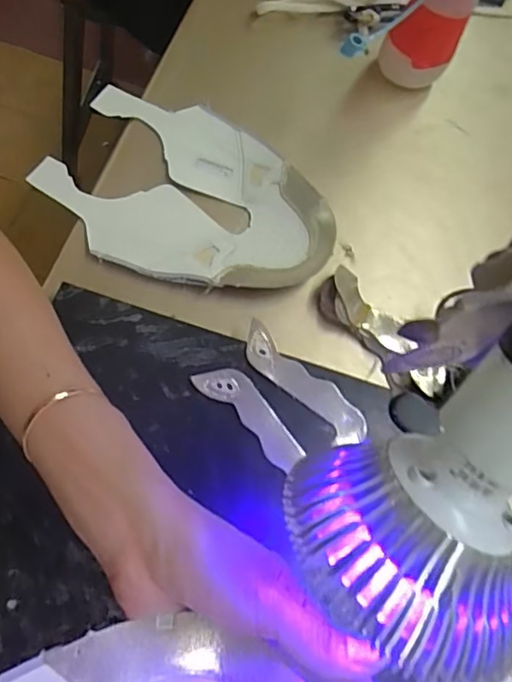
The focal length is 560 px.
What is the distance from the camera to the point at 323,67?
0.57 metres

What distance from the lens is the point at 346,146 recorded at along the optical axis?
0.52m

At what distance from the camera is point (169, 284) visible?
439mm

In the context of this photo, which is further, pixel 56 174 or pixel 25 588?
pixel 56 174

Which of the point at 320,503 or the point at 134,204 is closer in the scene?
the point at 320,503

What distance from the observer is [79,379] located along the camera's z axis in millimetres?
294

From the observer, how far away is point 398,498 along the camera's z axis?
0.21 metres

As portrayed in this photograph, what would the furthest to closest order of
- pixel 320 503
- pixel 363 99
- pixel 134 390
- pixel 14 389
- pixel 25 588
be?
pixel 363 99 > pixel 134 390 > pixel 25 588 > pixel 14 389 > pixel 320 503

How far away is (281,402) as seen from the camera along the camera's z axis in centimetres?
41.0

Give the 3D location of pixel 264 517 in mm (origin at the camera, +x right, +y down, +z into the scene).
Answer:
(1, 105, 375)

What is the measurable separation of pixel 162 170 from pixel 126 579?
0.33 meters

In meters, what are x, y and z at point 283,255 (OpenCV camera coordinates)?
(0.020, -0.073, 0.458)

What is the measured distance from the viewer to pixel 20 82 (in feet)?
4.16

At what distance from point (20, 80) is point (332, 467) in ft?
4.59

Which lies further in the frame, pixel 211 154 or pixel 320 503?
pixel 211 154

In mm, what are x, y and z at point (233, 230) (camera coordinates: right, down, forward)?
(-20, -96, 465)

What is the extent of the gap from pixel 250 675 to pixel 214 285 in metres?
0.25

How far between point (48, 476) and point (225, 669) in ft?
0.38

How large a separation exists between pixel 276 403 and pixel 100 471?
0.546 ft

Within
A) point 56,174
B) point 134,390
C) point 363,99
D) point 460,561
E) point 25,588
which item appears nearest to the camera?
point 460,561

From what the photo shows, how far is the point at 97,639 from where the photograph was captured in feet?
0.88

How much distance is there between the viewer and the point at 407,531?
0.688 feet

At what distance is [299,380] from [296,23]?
0.39m
